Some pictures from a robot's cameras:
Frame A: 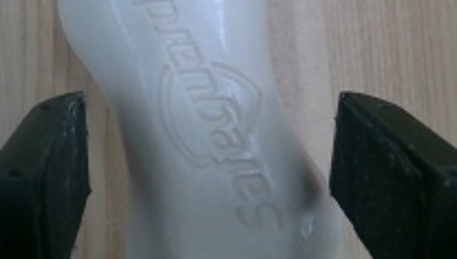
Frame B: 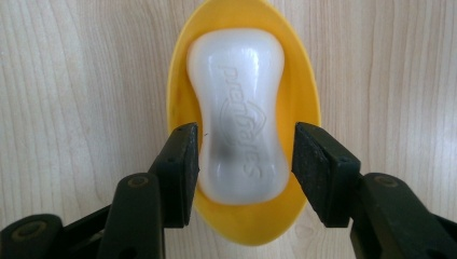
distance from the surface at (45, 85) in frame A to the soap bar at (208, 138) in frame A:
0.053m.
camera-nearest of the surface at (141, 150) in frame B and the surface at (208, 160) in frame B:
The surface at (208, 160) in frame B.
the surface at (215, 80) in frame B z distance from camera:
0.102m.
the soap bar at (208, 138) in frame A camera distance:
0.103m.
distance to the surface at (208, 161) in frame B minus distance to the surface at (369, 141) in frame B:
-0.067m.
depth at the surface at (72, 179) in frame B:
0.171m.
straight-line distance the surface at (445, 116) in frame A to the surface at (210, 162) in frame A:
0.078m.
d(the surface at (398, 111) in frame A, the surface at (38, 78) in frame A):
0.090m.
